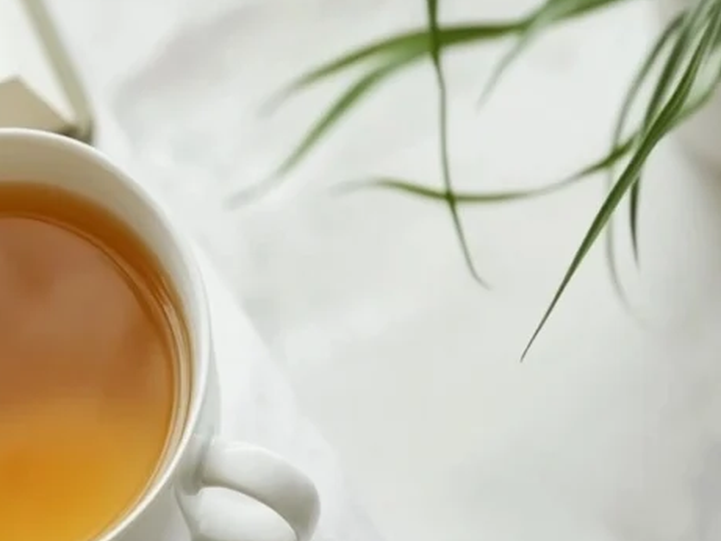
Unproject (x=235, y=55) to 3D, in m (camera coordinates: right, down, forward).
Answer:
(-0.05, -0.09, 0.73)

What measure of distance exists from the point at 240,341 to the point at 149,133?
0.62ft

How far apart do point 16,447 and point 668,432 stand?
0.29m

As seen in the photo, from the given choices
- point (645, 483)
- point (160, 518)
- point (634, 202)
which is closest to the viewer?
point (160, 518)

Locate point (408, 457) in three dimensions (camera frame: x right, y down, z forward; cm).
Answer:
(2, 7, 65)

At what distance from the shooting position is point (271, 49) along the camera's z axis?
731mm

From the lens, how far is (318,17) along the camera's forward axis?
738 mm

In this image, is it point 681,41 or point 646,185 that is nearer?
point 681,41

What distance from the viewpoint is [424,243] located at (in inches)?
27.2

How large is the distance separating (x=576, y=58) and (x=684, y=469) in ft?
0.61

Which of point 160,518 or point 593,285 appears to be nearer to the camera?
point 160,518

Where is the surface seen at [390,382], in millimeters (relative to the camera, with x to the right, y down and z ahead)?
(12, 44, 665)

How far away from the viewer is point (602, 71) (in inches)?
28.5

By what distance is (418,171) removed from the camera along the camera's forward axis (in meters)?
0.70

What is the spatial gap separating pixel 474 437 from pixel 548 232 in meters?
0.09

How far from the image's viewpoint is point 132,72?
0.73 metres

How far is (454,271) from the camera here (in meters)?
0.69

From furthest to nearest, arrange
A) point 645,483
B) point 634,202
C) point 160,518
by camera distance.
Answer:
point 645,483 → point 634,202 → point 160,518

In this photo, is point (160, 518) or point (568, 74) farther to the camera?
point (568, 74)

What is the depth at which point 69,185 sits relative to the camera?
0.48m

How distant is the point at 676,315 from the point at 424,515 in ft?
0.43

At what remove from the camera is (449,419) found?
2.16ft

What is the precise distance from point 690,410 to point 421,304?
113 mm
